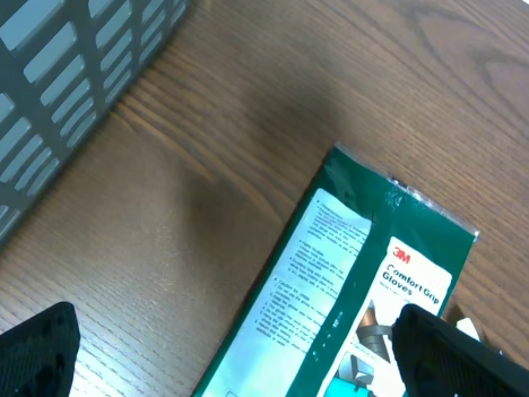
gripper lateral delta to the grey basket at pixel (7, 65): 7.3 centimetres left
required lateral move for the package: Right
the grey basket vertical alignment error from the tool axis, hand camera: 5.8 centimetres up
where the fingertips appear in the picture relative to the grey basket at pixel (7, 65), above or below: Below
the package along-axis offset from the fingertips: 15.9 centimetres
